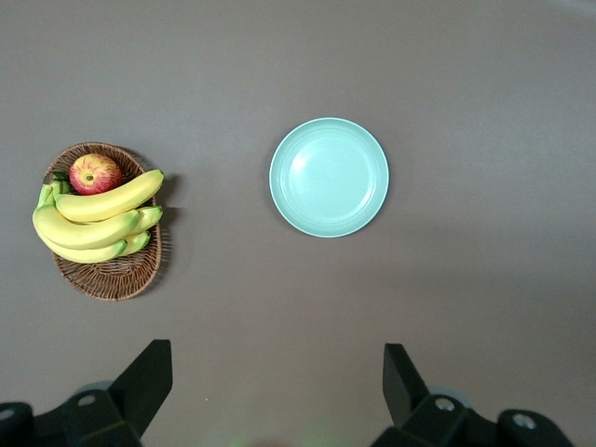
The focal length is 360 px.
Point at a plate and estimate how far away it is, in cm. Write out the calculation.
Position in the image: (330, 169)
Edges: (329, 117), (329, 237)
Apparent span = 237 - 117 = 120 px
Physical span ≈ 19.9 cm
Depth = focal length * physical span / apparent span = 360 * 19.9 / 120 = 59.7 cm
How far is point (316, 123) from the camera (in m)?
0.60
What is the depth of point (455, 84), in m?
0.59
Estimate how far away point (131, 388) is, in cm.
11.5
